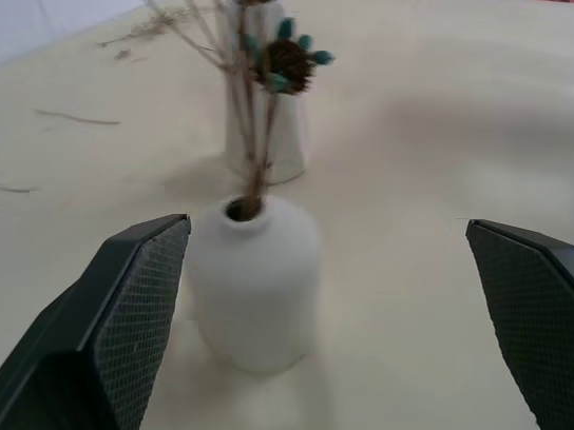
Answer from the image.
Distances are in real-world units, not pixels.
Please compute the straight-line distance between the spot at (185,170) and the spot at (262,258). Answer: 21.0 centimetres
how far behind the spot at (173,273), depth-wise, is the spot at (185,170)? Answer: 27.5 centimetres
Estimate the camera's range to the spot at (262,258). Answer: 18.2 centimetres
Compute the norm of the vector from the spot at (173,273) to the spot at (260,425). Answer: 15.5 centimetres
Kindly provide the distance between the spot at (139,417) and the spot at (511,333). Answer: 7.2 centimetres
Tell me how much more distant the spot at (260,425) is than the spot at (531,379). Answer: 13.9 centimetres
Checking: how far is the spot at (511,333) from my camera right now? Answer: 8.2 centimetres
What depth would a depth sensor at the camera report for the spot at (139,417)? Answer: 7.3 centimetres
